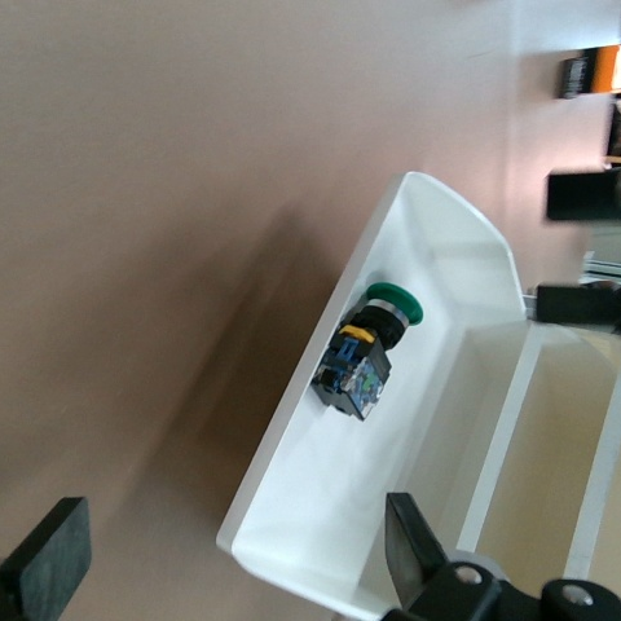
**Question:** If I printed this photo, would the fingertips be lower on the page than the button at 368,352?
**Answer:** yes

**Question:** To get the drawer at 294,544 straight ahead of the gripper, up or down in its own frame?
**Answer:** down

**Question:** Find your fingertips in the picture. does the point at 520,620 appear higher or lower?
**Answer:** lower

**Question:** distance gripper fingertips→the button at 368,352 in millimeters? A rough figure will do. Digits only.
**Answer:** 147

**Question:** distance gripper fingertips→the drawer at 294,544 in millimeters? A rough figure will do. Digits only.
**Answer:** 195

